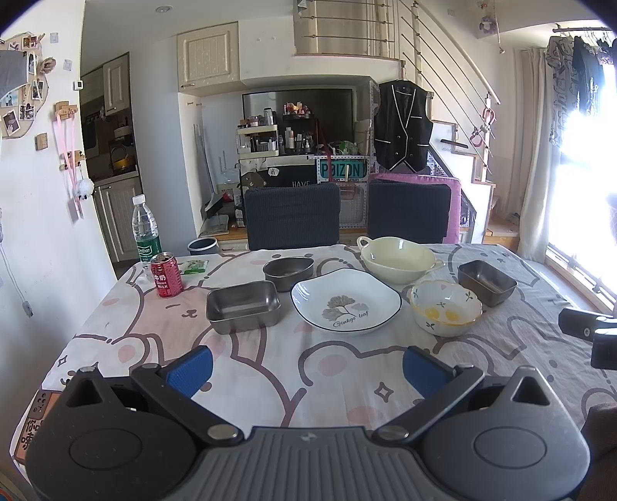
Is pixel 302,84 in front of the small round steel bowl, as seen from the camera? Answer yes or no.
No.
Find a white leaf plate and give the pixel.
346,301
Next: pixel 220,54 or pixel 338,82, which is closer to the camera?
Pixel 220,54.
